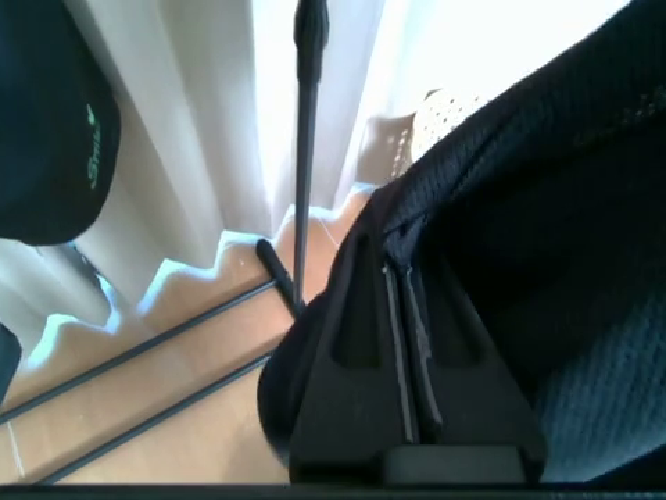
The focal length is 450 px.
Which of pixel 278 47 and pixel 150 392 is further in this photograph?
pixel 150 392

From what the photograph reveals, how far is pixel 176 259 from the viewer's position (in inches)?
44.31

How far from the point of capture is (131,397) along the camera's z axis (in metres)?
1.046

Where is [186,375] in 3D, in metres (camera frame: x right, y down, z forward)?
(-0.343, 0.295, 1.079)

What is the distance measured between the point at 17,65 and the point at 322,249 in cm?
93.5

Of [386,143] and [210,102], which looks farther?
[386,143]

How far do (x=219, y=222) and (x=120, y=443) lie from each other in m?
0.529

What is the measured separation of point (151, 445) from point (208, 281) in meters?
0.403

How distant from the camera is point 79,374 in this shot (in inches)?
41.70

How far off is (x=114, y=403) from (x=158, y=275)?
0.310 metres

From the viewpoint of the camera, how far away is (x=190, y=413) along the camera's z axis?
1.039 metres

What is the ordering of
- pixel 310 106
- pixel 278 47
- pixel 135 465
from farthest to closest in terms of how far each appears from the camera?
pixel 135 465 → pixel 278 47 → pixel 310 106

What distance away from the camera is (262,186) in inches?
39.36

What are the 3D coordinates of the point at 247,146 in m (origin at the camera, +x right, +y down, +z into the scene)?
(-0.160, -0.196, 0.861)

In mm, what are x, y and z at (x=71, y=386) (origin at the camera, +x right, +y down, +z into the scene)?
(-588, 308, 1041)

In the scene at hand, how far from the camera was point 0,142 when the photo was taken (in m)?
0.375

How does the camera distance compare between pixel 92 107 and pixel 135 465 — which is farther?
pixel 135 465

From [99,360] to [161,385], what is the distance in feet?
0.526

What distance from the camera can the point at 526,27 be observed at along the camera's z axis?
2.900ft

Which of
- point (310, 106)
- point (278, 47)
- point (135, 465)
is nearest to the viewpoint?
point (310, 106)

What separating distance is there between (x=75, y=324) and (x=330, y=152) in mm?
736

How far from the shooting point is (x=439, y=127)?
1085 millimetres

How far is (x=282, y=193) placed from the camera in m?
1.067
